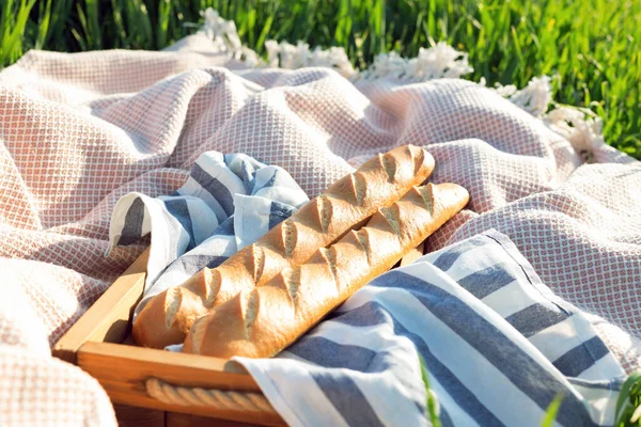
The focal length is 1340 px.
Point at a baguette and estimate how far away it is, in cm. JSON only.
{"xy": [284, 243], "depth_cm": 162.4}
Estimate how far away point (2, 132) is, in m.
1.844
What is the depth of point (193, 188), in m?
1.830
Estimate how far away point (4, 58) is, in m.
2.270
